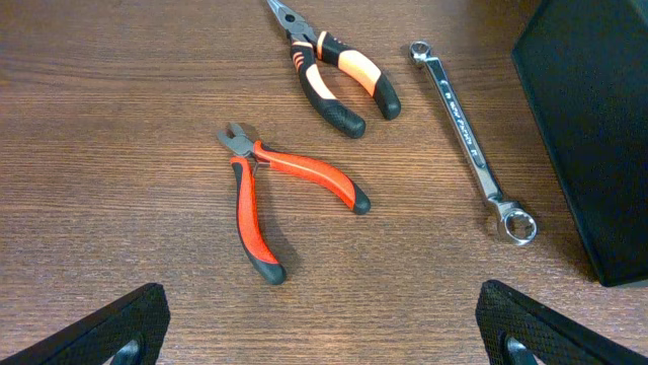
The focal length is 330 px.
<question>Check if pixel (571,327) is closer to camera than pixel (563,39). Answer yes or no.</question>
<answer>Yes</answer>
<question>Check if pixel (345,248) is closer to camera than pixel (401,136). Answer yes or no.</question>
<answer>Yes</answer>
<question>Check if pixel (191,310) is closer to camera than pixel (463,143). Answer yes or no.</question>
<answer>Yes</answer>
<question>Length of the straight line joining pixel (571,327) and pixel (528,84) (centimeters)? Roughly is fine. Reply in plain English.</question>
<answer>The distance of pixel (571,327) from pixel (528,84) is about 22 centimeters.</answer>
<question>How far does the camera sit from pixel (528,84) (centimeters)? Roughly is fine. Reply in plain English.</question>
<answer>Pixel (528,84) sits 24 centimeters from the camera.</answer>
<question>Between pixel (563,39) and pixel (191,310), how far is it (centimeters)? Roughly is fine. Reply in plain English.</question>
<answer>Between pixel (191,310) and pixel (563,39), the distance is 28 centimeters.</answer>
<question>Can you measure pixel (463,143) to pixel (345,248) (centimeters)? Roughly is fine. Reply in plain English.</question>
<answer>Going straight from pixel (463,143) to pixel (345,248) covers 10 centimeters.</answer>
